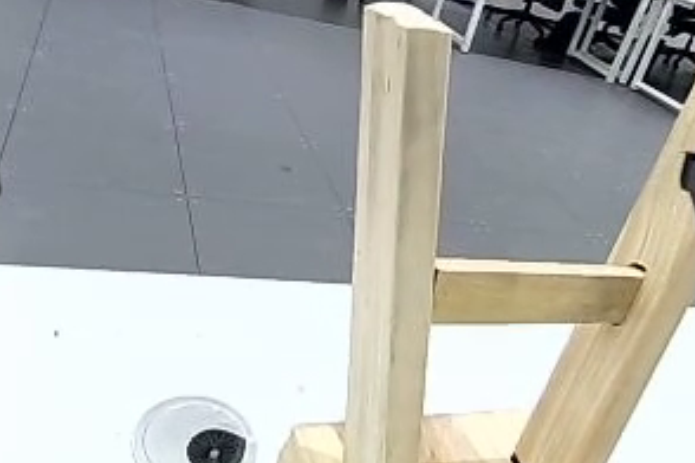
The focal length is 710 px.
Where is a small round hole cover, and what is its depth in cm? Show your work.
Position in the image: (192, 442)
Opposite edges: (133, 446), (254, 446)
Size in the image = 254 - 133 = 121 px
Physical size ≈ 5.4 cm
Distance from the camera = focal length · physical size / size in the image = 710 · 5.4 / 121 = 31.7 cm
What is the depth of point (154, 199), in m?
1.867
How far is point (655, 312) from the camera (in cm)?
30.7
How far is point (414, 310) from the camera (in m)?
0.275
